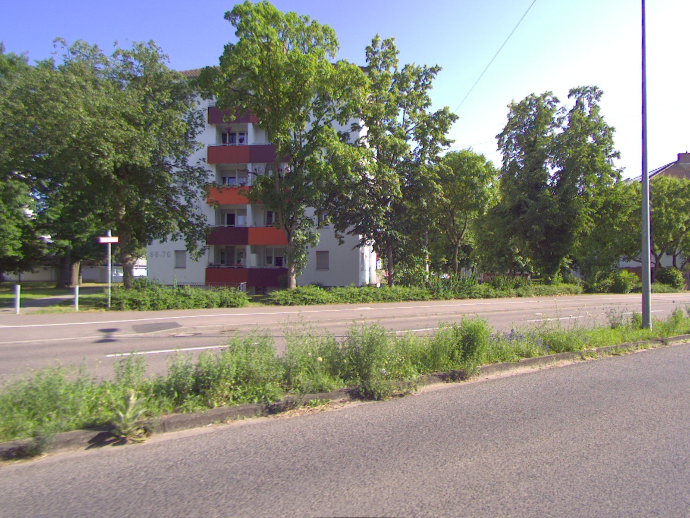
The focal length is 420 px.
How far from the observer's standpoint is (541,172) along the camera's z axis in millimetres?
29237

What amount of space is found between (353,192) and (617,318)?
13.1m

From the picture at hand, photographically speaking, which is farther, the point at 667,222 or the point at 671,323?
the point at 667,222

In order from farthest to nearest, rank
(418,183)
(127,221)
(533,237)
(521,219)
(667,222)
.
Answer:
(667,222), (533,237), (521,219), (418,183), (127,221)

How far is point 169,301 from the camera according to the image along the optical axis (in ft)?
53.3

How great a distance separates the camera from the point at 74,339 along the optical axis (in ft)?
31.7

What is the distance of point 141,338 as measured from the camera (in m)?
9.56

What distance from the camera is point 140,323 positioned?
38.9 ft

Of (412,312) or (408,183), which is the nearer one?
(412,312)

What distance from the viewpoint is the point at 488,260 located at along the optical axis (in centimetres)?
4683

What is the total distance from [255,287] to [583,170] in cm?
2373

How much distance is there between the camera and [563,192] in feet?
89.6

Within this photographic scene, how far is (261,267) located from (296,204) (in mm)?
10306

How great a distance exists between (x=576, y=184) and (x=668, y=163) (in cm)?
4815

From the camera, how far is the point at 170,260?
29.8m

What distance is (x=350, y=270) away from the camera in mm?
28170

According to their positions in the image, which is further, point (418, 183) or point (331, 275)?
point (331, 275)

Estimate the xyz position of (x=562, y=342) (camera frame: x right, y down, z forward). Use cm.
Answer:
(382, 142, 734)

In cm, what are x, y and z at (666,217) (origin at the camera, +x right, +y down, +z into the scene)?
(2446, -304, 3158)

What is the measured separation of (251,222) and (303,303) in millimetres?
12744

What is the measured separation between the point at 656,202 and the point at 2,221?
2210 inches

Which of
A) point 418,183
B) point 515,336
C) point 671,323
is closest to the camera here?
point 515,336

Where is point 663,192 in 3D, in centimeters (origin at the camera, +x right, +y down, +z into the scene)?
(2489, -499, 3244)
